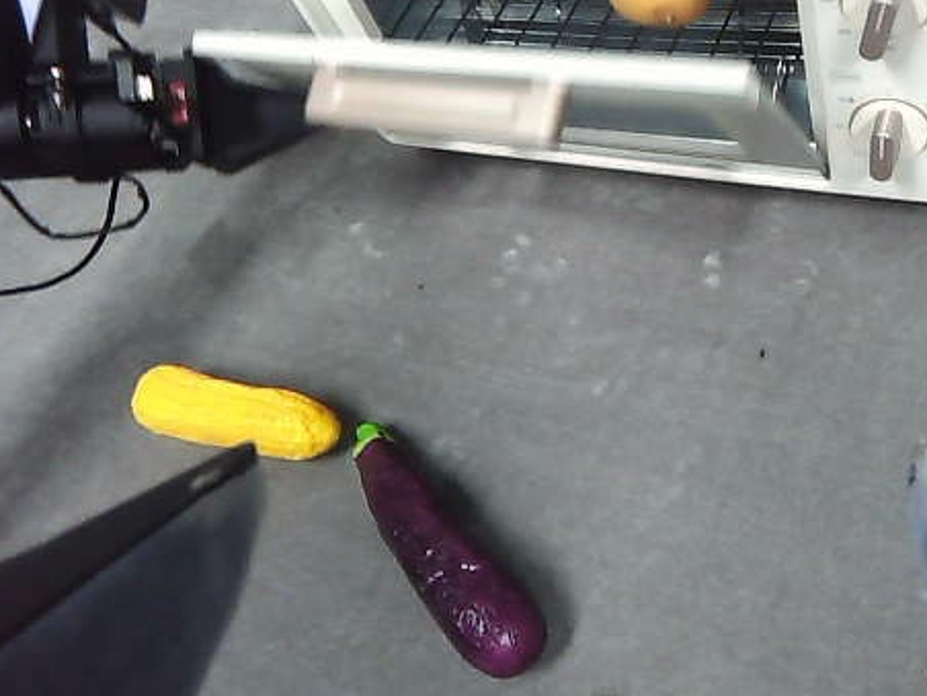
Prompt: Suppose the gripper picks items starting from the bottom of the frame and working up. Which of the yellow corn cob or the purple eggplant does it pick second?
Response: the yellow corn cob

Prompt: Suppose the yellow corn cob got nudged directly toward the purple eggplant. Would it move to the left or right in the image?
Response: right

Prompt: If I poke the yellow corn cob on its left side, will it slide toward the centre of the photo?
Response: yes

